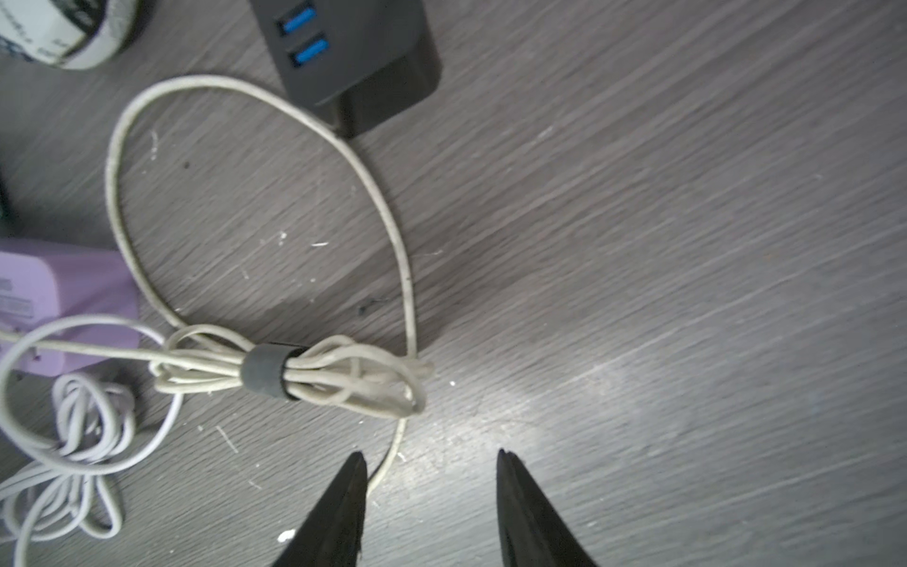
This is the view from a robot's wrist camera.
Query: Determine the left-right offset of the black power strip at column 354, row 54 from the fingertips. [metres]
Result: Should be 0.025 m left.
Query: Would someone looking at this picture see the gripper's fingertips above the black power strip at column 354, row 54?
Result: No.
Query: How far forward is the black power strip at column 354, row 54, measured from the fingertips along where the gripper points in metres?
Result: Still 0.050 m.
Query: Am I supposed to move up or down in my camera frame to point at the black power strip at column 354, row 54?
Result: Go up to aim at the black power strip at column 354, row 54.
